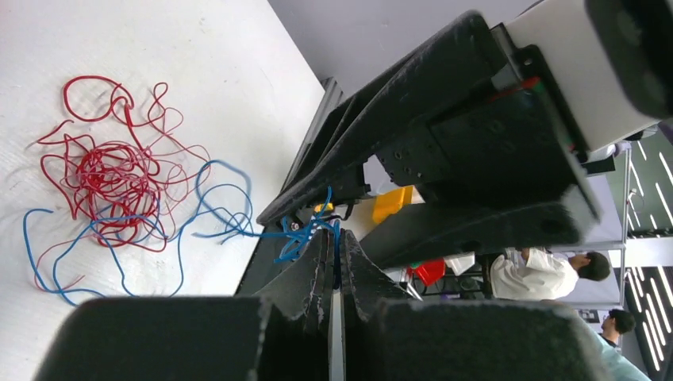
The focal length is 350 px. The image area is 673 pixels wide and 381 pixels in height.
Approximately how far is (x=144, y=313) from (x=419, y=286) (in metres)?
1.12

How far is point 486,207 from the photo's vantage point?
5.63 inches

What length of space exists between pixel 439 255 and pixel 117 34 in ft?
1.45

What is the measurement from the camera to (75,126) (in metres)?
0.34

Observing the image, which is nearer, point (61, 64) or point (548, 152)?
point (548, 152)

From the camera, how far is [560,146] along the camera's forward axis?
121 mm

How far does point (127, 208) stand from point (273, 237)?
0.24 metres

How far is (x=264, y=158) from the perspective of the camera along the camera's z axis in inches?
22.61

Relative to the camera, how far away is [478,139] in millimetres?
139

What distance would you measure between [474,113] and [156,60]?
1.429 feet

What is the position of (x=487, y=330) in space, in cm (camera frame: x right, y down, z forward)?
(1.3, 1.3, 3.0)

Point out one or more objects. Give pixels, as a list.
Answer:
- bunched blue cable (295, 235)

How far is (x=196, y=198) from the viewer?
17.76 inches

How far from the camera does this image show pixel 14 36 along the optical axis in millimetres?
313

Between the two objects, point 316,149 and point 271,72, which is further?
point 271,72

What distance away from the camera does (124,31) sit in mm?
402

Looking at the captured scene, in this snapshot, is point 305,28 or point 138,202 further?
point 305,28

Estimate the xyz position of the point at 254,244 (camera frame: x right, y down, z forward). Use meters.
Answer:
(-0.139, 0.085, 0.526)
